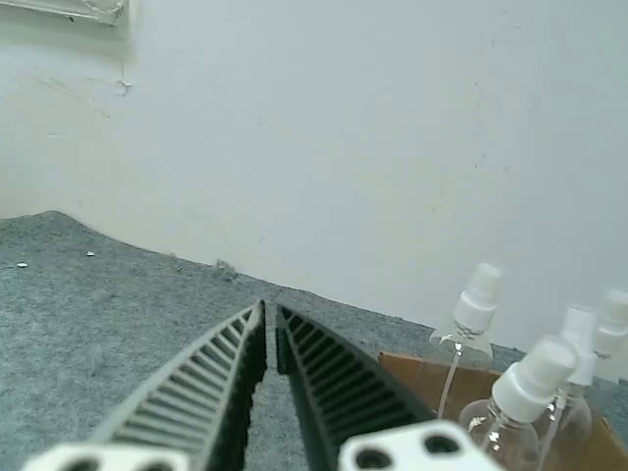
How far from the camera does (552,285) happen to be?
1.719 ft

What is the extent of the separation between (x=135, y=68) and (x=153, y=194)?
0.536ft

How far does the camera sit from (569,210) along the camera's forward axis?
19.11 inches

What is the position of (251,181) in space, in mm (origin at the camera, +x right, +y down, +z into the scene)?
(-80, -75, 572)

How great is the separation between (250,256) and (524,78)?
1.281 feet

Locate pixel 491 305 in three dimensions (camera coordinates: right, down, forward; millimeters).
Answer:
(123, 46, 308)

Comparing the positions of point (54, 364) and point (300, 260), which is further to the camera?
point (300, 260)

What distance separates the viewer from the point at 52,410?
328 millimetres

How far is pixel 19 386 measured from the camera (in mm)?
344

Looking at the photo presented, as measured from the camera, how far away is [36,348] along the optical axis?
0.387 meters

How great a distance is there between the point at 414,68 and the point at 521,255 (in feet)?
0.810

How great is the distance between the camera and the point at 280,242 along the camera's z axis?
0.598 metres

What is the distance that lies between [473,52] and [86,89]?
1.545 feet

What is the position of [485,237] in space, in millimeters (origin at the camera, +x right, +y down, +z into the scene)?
(202, -1, 523)

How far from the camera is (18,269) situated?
1.600 ft

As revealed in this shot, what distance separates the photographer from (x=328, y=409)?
0.294 feet

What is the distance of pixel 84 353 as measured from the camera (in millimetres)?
392

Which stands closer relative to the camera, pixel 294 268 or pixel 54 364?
pixel 54 364

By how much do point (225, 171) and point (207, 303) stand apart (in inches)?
6.92

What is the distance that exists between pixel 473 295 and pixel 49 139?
595 mm
